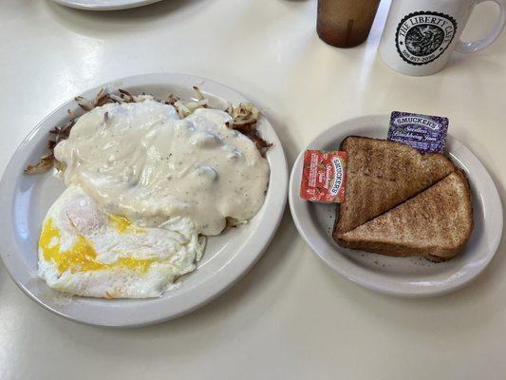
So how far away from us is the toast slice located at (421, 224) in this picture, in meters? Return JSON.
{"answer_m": 0.42}
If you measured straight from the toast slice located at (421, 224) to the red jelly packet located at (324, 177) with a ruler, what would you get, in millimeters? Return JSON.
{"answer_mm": 82}
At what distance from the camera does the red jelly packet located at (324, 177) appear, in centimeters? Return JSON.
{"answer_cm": 44}
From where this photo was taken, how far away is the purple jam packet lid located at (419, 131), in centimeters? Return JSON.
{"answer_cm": 46}
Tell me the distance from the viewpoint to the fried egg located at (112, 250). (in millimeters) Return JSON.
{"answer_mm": 434}
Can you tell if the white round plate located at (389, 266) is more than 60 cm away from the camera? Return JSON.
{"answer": false}
